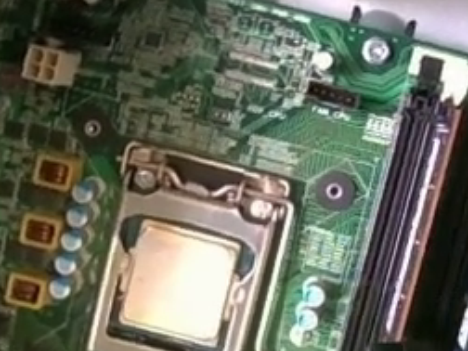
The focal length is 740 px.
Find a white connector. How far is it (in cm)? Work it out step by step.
Position in the image: (49, 64)
Opposite edges: (25, 60), (76, 72)
Span in pixels = sqrt((76 - 25)^2 + (72 - 60)^2) = 52 px
Physical span ≈ 1.4 cm
Distance from the camera = focal length * physical span / span in pixels = 740 * 1.4 / 52 = 19.9 cm
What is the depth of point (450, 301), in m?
0.205
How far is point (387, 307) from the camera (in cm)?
21.3
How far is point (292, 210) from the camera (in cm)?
21.8
